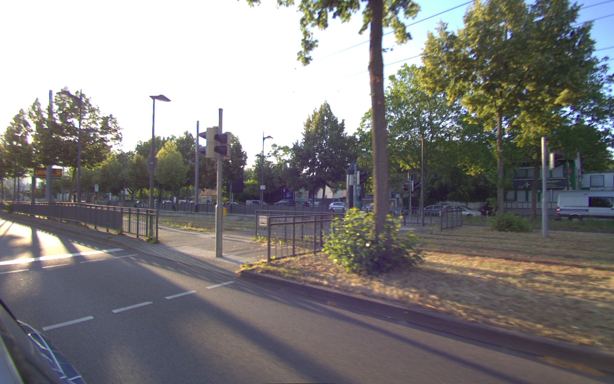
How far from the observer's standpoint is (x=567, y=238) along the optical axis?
11.2 m

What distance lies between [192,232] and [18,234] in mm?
7477

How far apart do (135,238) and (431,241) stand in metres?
9.35

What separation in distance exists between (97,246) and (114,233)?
2.34 metres

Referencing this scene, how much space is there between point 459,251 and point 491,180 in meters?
7.38

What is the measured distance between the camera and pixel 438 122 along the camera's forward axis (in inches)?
1268

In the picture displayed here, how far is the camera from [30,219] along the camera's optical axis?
70.4ft

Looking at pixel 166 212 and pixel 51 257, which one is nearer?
pixel 51 257

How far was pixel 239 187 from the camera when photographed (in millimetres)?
45286

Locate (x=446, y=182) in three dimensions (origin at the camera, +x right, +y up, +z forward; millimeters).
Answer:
(17814, 948, 39261)

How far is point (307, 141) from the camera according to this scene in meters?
34.5

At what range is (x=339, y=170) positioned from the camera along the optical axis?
33100 mm

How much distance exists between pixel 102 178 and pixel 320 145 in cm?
3360

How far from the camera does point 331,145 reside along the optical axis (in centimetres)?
3240

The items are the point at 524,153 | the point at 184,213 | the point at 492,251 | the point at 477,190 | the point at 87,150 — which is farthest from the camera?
the point at 477,190

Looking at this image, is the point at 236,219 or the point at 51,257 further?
the point at 236,219

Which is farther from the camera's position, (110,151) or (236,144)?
(236,144)

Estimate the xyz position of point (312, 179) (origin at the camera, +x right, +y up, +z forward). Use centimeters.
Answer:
(114, 118, 3428)

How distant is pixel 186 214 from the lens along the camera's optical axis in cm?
2680

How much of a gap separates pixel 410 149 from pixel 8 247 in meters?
30.3

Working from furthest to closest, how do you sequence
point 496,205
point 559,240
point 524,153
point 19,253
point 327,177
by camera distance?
point 327,177 → point 524,153 → point 496,205 → point 559,240 → point 19,253

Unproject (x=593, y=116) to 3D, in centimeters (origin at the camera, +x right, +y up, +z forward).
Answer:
(1935, 479, 2121)

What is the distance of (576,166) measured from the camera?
38252 mm
